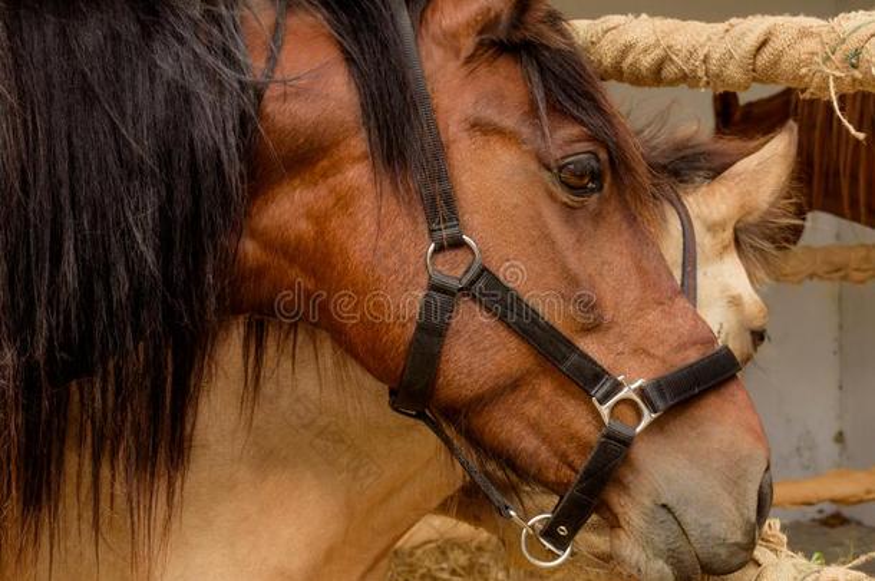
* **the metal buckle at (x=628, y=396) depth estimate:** 1.43 metres
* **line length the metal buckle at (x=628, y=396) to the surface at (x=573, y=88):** 0.28 metres
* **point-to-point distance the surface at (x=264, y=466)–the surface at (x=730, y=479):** 0.46 metres
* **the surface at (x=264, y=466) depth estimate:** 1.62 metres
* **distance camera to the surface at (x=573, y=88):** 1.46 metres
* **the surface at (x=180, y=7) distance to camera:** 1.41 metres
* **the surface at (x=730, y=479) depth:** 1.44 metres
